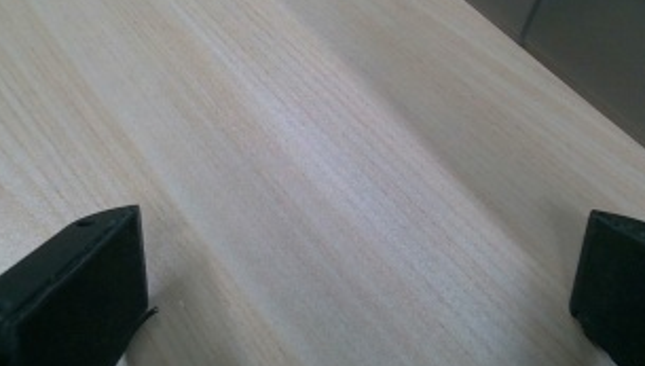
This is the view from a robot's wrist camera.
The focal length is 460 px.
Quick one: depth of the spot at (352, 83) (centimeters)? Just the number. 12.5
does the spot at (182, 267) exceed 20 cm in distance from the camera No.
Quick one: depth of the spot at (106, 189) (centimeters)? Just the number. 10.9
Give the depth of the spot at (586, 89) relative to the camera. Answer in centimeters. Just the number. 12.2
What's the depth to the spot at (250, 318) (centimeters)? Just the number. 9.5
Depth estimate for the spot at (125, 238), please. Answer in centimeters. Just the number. 7.6
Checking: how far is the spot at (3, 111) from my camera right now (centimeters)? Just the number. 12.0
